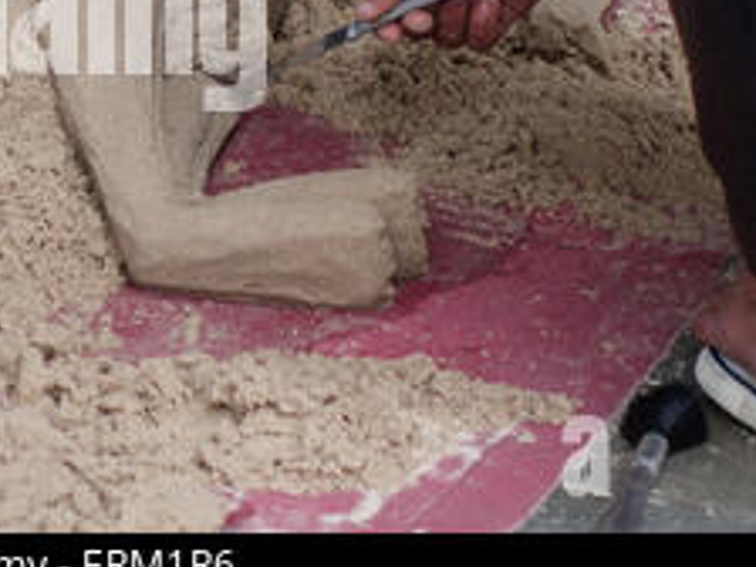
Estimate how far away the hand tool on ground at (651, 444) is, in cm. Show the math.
Opposite edges: (667, 381), (638, 531)
Real size ≈ 21.2 cm
Size in the image = √((667 − 638)² + (531 − 381)²) = 153 px
Focal length ≈ 2320 px
Depth = focal length × real size ÷ size in the image = 2320 × 21.2 ÷ 153 = 321.5 cm
